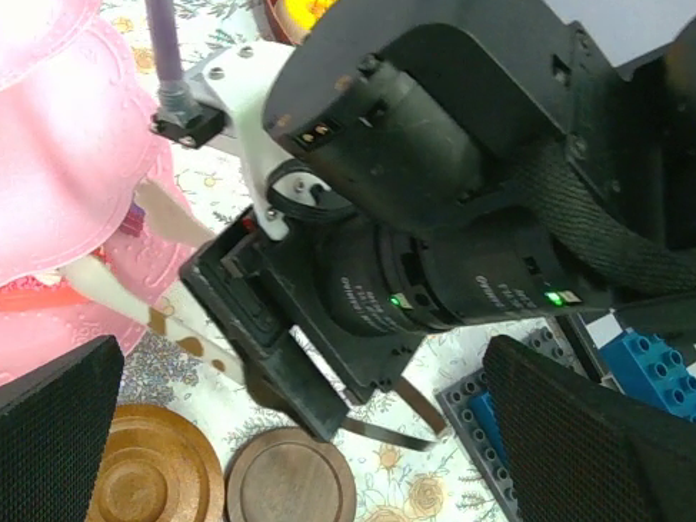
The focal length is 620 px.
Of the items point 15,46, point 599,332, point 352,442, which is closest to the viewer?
point 15,46

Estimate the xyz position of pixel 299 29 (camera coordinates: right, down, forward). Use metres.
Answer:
(-0.044, -0.205, 0.544)

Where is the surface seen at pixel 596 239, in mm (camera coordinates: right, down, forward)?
(59, -5, 151)

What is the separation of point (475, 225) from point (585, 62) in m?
0.05

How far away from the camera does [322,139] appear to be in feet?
0.49

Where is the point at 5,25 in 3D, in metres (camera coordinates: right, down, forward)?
(-0.127, -0.087, 0.219)

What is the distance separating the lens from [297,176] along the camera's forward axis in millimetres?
228

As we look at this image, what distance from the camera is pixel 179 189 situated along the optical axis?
1.502 ft

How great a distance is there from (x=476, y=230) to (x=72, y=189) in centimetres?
22.5

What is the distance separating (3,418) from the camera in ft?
0.29

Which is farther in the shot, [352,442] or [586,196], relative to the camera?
[352,442]

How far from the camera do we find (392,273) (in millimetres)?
214

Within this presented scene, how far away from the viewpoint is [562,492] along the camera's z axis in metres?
0.11

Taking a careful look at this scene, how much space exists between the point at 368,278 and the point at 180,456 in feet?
0.73

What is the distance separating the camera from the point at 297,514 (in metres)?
0.39

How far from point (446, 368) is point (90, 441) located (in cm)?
38.9

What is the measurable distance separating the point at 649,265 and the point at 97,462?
0.433ft

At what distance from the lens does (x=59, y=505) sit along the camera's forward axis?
0.353 ft

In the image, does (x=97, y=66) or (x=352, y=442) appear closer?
(x=97, y=66)

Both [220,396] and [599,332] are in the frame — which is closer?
[220,396]

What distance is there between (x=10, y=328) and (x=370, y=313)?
0.856ft

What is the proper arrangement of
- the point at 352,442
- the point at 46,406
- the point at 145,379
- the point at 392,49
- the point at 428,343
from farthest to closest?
the point at 428,343 > the point at 352,442 > the point at 145,379 > the point at 392,49 > the point at 46,406

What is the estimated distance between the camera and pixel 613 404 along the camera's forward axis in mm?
100
